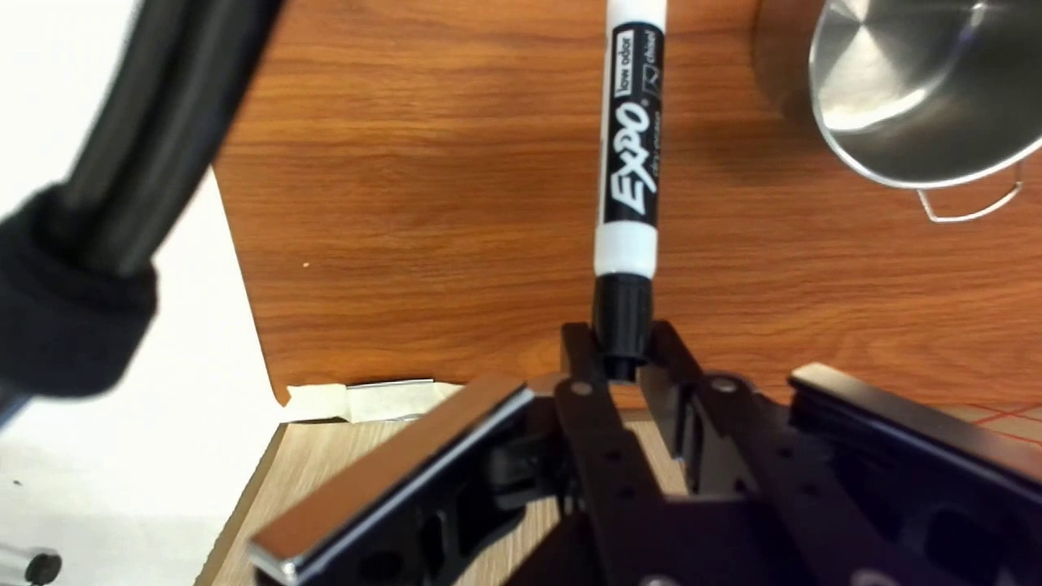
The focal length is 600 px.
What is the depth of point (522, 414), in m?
0.124
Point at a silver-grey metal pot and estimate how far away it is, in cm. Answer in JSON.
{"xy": [909, 74], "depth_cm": 25.2}
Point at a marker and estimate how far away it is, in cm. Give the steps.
Location: (631, 107)
Opposite edges: (600, 188), (659, 190)
Apparent size = √((659 - 600)² + (190 - 188)²) = 59 px
Actual size ≈ 1.6 cm
Depth = focal length · actual size / apparent size = 600 · 1.6 / 59 = 16.3 cm
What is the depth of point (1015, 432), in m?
0.323
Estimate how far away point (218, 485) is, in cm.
152.9
